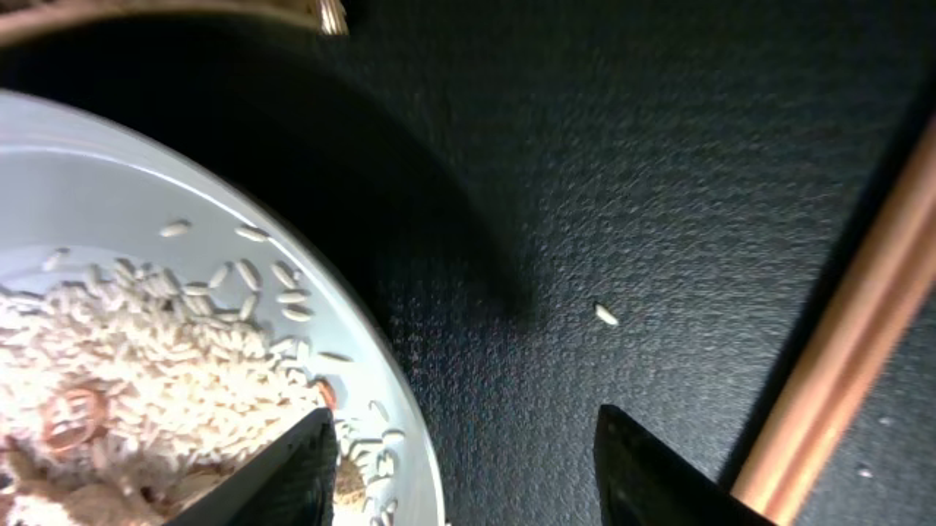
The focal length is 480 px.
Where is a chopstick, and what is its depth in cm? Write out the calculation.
Location: (882, 291)
Edges: (828, 305), (896, 342)
Size in pixels = √((896 - 828)² + (342 - 305)²) = 77 px
True size ≈ 1.8 cm
Depth = focal length · true size / size in pixels = 480 · 1.8 / 77 = 11.2 cm
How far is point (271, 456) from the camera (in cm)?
7.2
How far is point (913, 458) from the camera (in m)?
0.117
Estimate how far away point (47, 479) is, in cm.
11.8
